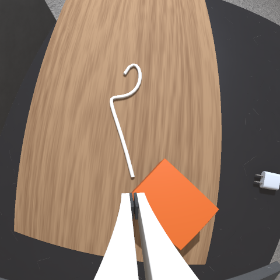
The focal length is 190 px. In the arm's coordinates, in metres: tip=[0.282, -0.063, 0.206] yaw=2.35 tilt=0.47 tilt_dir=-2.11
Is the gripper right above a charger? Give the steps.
Charger: at (269, 180)
Where the gripper would land: (137, 188)
Gap right in the picture ≈ 0.253 m
Gap up in the picture ≈ -0.008 m (measured in the arm's xy plane; from this camera angle, the point appears above the landing spot)
Picture right, in the arm's axes = (cos(yaw), sin(yaw)) = (cos(2.35), sin(2.35)) = (-0.703, 0.711)
Picture up, in the arm's axes = (-sin(yaw), cos(yaw)) = (-0.711, -0.703)
Move = gap right * picture right + gap up * picture up = 0.253 * (-0.703, 0.711) + (-0.008) * (-0.711, -0.703) = (-0.172, 0.186) m
New position = tip + move = (0.282, -0.063) + (-0.172, 0.186) = (0.110, 0.123) m
Length of the move = sqrt((-0.172)^2 + 0.186^2) = 0.253 m
Lined up (within 0.02 m)? 0.253 >= 0.02, so no
